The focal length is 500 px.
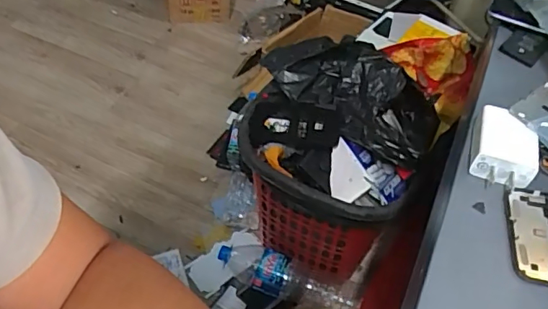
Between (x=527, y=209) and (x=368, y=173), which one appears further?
(x=368, y=173)

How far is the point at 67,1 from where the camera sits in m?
1.720

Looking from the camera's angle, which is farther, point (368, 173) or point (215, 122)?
point (215, 122)

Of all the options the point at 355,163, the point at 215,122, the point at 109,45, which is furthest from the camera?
the point at 109,45

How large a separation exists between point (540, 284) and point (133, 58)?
4.529 feet

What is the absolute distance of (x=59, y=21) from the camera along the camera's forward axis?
5.357 ft

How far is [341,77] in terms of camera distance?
0.882 m

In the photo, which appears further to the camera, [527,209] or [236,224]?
[236,224]

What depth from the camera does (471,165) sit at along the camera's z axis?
350 millimetres

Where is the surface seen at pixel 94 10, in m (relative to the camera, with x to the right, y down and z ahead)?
(-0.603, -0.484, 1.682)

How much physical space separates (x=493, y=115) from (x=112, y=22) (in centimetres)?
150.2

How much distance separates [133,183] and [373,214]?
2.173 ft

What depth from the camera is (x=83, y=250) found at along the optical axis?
14.46 inches

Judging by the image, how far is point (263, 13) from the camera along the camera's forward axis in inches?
66.92

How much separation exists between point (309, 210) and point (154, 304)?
0.538 m

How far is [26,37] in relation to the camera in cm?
155.1

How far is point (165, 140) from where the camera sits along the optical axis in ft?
4.291

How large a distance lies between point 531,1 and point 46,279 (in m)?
0.462

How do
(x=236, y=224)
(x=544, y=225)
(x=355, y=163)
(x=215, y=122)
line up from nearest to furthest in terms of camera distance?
(x=544, y=225)
(x=355, y=163)
(x=236, y=224)
(x=215, y=122)

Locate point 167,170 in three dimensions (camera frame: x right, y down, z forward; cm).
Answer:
(-26.4, 4.0, 124.1)

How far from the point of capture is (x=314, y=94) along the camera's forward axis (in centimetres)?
87.5

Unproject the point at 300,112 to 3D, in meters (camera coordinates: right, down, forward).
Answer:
(0.045, -0.073, 0.861)

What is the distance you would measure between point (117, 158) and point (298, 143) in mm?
597
